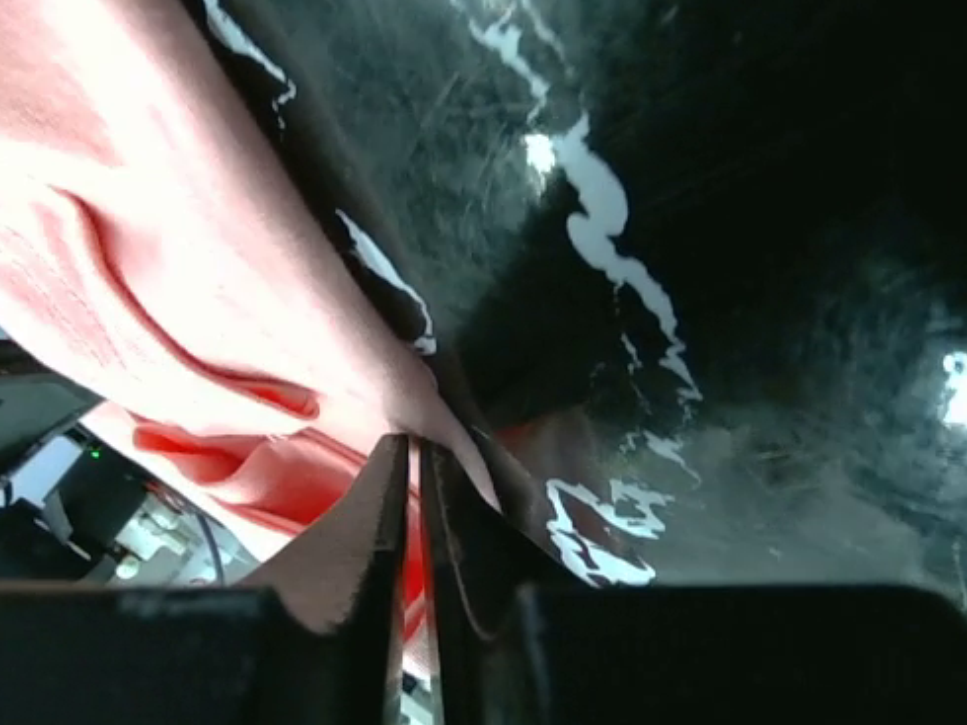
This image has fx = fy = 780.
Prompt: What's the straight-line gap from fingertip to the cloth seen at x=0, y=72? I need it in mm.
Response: 91

